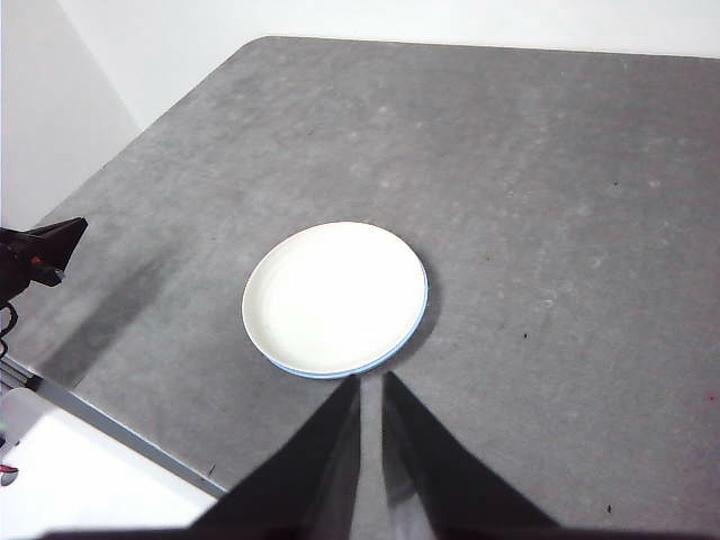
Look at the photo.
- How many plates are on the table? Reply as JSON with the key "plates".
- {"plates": 1}
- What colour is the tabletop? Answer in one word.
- Grey
- Let me know whether the white plate located at (334, 295) is farther from the camera than 44 centimetres.
- yes
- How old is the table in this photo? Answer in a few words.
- Can't tell from the photo.
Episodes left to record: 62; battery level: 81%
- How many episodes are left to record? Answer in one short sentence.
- There are 62 episodes left to record.
- Compare the surface at (164, 510) with the surface at (142, 194): which one is closer to the camera? Use a full sentence.
- When the surface at (164, 510) and the surface at (142, 194) are compared by distance to the camera, the closer is the surface at (164, 510).
